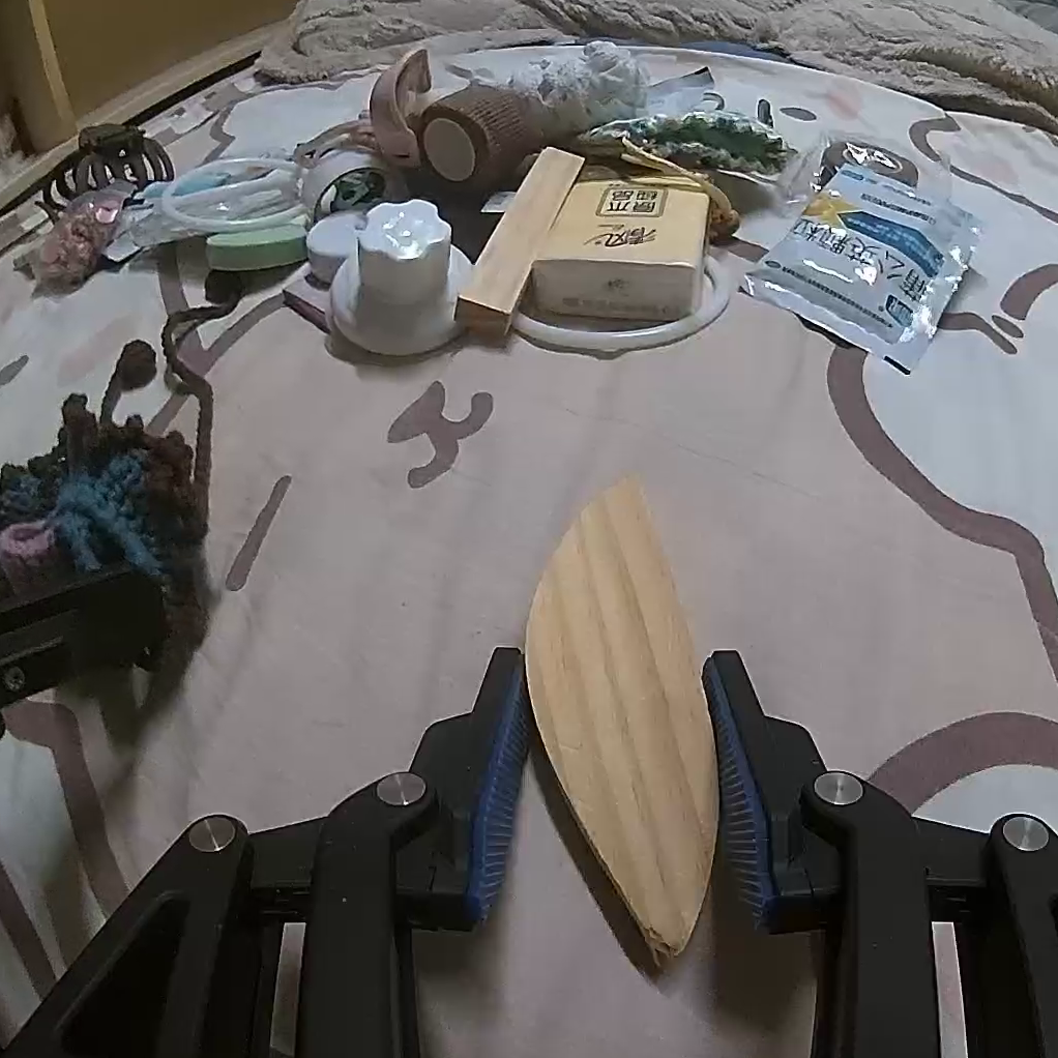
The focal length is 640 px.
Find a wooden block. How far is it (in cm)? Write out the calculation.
Location: (614, 683)
Opposite edges: (544, 745), (705, 702)
Apparent span = sqrt((705 - 544)**2 + (745 - 702)**2) = 167 px
True span ~ 2.8 cm
Depth = focal length * true span / apparent span = 640 * 2.8 / 167 = 10.7 cm
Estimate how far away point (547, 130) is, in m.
0.227
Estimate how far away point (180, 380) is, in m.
0.188
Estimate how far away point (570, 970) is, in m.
0.088
